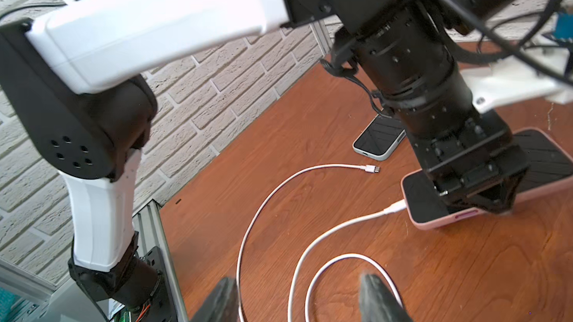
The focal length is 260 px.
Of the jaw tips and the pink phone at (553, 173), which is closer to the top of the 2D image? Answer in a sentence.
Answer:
The pink phone at (553, 173) is closer to the top edge than the jaw tips.
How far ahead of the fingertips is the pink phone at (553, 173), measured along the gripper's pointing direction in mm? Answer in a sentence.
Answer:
Projected onto the approach axis, the distance from the fingertips to the pink phone at (553, 173) comes to 146 mm.
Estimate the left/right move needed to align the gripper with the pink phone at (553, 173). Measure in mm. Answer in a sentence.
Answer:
Measured left/right from the fingertips, the pink phone at (553, 173) sits 233 mm right.
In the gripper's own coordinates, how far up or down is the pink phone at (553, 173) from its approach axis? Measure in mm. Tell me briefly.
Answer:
Shift 45 mm down.
